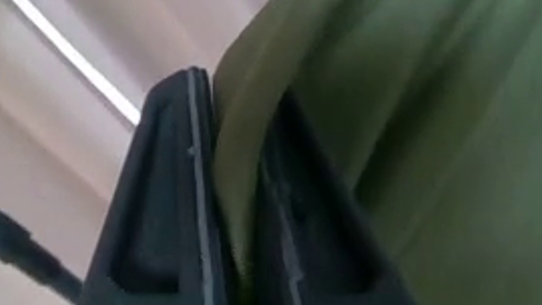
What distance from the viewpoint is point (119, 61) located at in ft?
2.357

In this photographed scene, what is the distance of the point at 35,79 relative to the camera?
2.249 ft

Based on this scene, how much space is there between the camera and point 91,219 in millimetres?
848

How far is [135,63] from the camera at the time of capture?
729mm

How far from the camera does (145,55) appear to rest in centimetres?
72.8
